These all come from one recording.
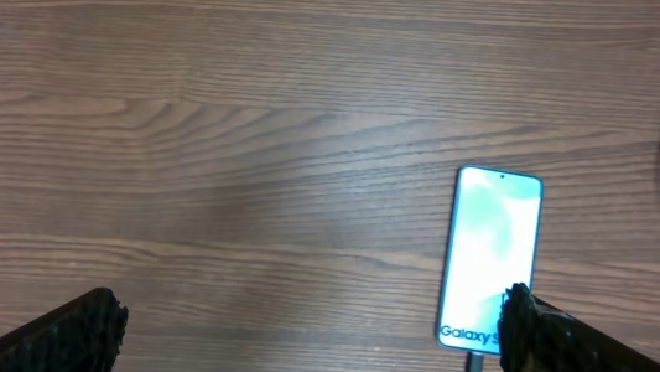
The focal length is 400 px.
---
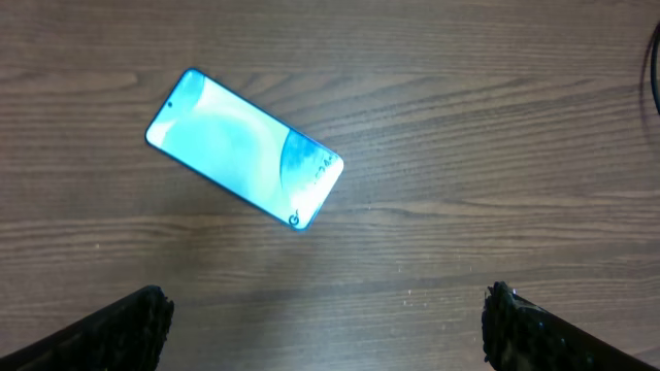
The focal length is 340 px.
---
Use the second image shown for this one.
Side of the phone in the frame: left.
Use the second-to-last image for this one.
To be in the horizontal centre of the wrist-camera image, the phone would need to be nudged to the left.
